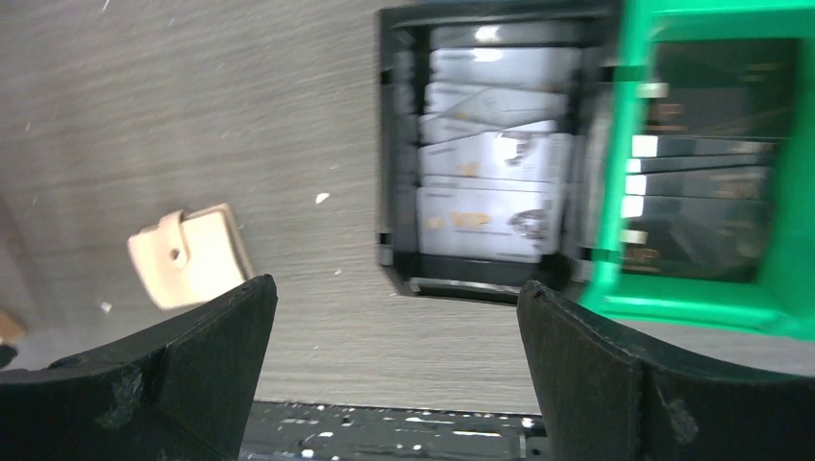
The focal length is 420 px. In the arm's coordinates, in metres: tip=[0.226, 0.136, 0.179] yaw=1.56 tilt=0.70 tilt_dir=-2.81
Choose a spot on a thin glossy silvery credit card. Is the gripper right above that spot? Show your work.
Thin glossy silvery credit card: pixel (484, 225)
Spot straight below the gripper: (457, 215)
Gap right in the picture: about 0.020 m
Gap up in the picture: about -0.007 m
Picture right, in the arm's axes = (cos(yaw), sin(yaw)) = (cos(1.56), sin(1.56)) = (0.011, 1.000)
Picture up, in the arm's axes = (-sin(yaw), cos(yaw)) = (-1.000, 0.011)
Move = gap right * picture right + gap up * picture up = 0.020 * (0.011, 1.000) + (-0.007) * (-1.000, 0.011) = (0.007, 0.020) m
New position = tip + move = (0.226, 0.136) + (0.007, 0.020) = (0.233, 0.156) m
Distance to move = sqrt(0.007^2 + 0.020^2) = 0.021 m
Lined up (within 0.02 m)? 0.021 >= 0.02, so no
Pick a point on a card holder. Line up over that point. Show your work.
Card holder: pixel (187, 252)
Spot straight below the gripper: (457, 215)
Gap right in the picture: about -0.228 m
Gap up in the picture: about -0.040 m
Picture right, in the arm's axes = (cos(yaw), sin(yaw)) = (cos(1.56), sin(1.56)) = (0.011, 1.000)
Picture up, in the arm's axes = (-sin(yaw), cos(yaw)) = (-1.000, 0.011)
Move = gap right * picture right + gap up * picture up = -0.228 * (0.011, 1.000) + (-0.040) * (-1.000, 0.011) = (0.037, -0.228) m
New position = tip + move = (0.226, 0.136) + (0.037, -0.228) = (0.263, -0.092) m
Distance to move = sqrt(0.037^2 + (-0.228)^2) = 0.231 m
Lined up to begin with (within 0.02 m)? 0.231 >= 0.02, so no
